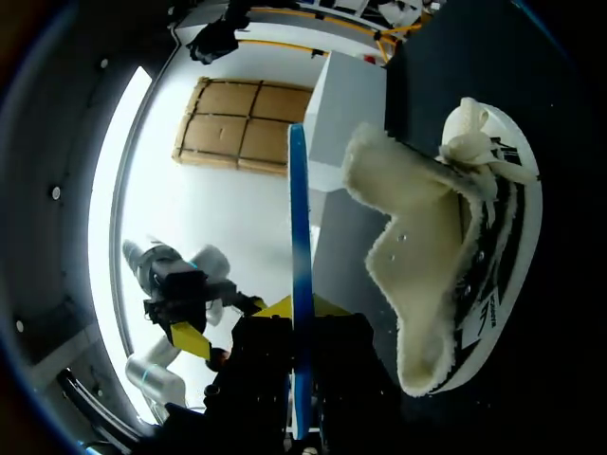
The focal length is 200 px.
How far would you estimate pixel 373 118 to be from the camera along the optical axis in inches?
13.79

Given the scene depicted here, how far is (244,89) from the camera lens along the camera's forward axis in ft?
4.392

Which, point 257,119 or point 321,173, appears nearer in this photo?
point 321,173

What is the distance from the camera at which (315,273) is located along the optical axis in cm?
71.1

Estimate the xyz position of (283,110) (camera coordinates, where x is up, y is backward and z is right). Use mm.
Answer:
(889, -1373, -161)

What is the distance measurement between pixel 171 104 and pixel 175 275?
198.0 cm

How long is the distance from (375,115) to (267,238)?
1.312m

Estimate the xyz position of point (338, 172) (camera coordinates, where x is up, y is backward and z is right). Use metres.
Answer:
(0.104, -0.382, 0.067)

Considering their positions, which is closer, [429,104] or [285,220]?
[429,104]

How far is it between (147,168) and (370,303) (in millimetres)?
1941

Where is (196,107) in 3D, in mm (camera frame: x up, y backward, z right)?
(986, -1298, -897)

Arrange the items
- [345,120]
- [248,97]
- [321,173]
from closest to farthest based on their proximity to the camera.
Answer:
1. [345,120]
2. [321,173]
3. [248,97]

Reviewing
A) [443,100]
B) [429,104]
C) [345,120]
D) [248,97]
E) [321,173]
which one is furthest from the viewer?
[248,97]

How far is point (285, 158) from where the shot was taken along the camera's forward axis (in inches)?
54.94

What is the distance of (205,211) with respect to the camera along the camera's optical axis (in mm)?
1460

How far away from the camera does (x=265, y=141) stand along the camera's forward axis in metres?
1.378

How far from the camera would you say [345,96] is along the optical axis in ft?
1.106

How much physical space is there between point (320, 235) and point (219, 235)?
1.041 meters

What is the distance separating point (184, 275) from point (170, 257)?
8.1cm

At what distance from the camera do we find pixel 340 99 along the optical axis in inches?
13.23

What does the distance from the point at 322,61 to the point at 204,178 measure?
154.5 cm

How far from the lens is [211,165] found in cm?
139.2

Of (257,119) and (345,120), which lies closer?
(345,120)
